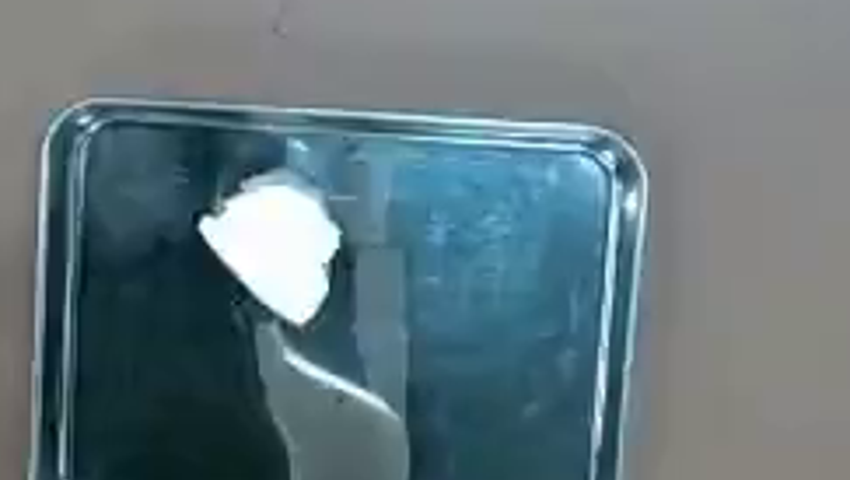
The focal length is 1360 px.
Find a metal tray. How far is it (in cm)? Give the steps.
Pixel: (435, 425)
Edges: (37, 319), (631, 354)
Size in the image = √((631 − 37)² + (354 − 319)²) = 595 px
Actual size ≈ 26.7 cm
Depth = focal length × actual size ÷ size in the image = 1360 × 26.7 ÷ 595 = 61.0 cm
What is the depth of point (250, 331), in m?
0.609
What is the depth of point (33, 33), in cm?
60.9
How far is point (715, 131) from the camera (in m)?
0.602
